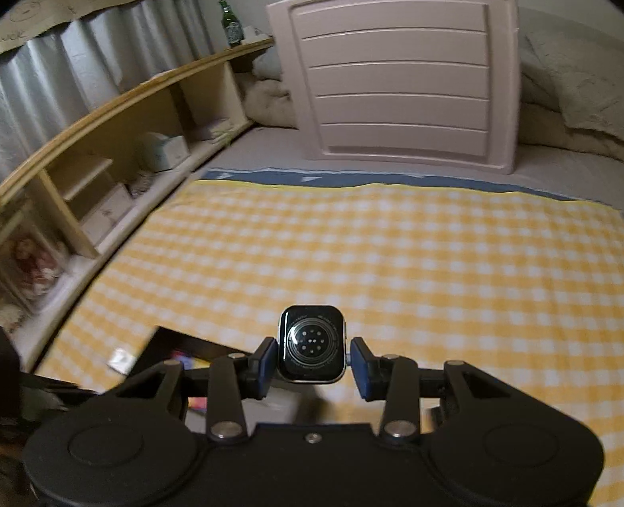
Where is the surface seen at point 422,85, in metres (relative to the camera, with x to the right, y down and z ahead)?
(0.223, -0.349, 0.510)

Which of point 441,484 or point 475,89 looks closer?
point 441,484

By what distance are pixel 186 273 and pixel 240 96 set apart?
76.1 centimetres

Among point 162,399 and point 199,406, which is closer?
point 162,399

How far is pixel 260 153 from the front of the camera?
2.701ft

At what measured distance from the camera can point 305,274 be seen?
425mm

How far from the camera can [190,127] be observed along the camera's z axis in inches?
41.65

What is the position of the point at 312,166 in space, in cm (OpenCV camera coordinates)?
(0.1, -21.7, 72.3)

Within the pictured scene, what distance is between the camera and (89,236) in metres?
0.57

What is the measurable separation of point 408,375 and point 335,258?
14.02 inches

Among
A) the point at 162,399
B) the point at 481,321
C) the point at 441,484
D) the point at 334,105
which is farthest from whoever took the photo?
the point at 334,105

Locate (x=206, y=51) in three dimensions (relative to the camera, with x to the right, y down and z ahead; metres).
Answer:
(-0.498, -0.964, 1.106)

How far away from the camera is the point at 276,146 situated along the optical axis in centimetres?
84.6

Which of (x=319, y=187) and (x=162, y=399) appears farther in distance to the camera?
(x=319, y=187)

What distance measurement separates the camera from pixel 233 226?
1.782ft

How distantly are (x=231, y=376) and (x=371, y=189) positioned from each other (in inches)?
19.07

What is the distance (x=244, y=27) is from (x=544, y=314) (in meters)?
1.40

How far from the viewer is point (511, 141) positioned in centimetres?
50.2

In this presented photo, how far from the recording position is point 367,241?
445mm

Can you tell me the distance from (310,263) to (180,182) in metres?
0.54

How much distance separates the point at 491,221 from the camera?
0.41 meters

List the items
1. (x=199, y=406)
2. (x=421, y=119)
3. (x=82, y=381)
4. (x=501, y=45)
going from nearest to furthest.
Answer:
(x=199, y=406), (x=82, y=381), (x=501, y=45), (x=421, y=119)

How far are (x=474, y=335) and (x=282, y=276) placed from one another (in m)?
0.27
